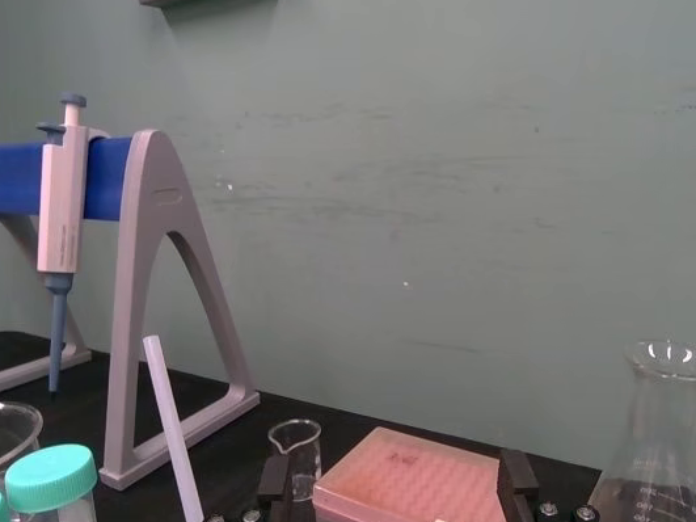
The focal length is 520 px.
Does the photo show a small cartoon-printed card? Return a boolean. false
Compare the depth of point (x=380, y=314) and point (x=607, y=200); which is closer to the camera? point (x=607, y=200)
